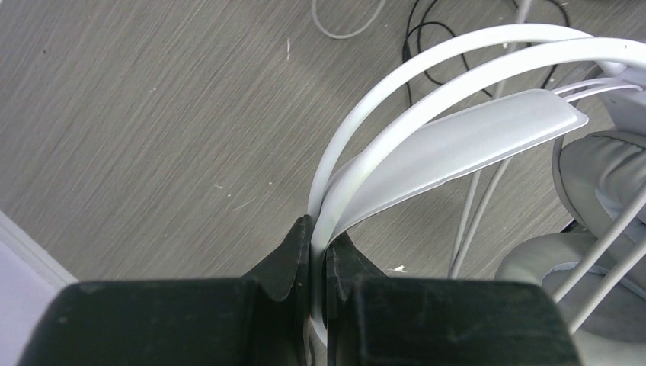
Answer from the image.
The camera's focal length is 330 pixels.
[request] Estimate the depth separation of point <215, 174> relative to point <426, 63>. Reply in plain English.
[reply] The additional distance from the camera to point <215, 174>, beyond point <426, 63>, is 29.8 cm.
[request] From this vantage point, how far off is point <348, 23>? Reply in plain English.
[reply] The camera is separated from point <348, 23> by 37.2 cm.
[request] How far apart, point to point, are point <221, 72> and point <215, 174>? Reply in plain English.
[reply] The distance from point <221, 72> to point <215, 174> is 12.5 cm.
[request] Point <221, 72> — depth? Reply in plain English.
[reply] Seen from the camera, point <221, 72> lies at a depth of 39.6 cm.
